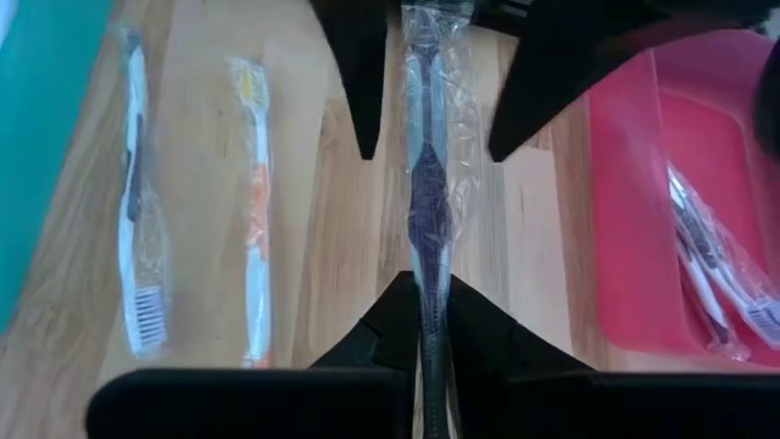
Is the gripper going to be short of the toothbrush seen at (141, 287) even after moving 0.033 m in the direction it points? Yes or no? yes
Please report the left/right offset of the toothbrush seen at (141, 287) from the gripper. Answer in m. For the toothbrush seen at (141, 287): 0.132 m left.
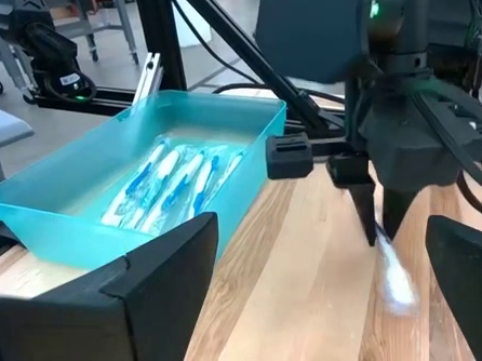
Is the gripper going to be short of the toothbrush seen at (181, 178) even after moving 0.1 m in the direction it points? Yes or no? yes
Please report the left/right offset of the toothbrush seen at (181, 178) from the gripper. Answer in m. For the toothbrush seen at (181, 178): 0.132 m left.
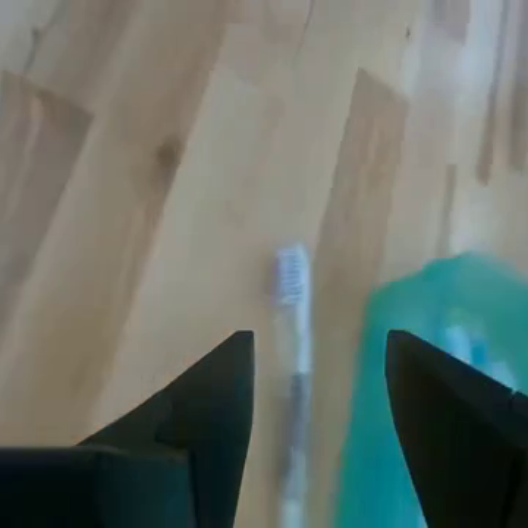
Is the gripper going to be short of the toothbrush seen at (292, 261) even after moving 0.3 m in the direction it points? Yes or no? no
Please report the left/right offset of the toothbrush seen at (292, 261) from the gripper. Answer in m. For the toothbrush seen at (292, 261): 0.006 m left.
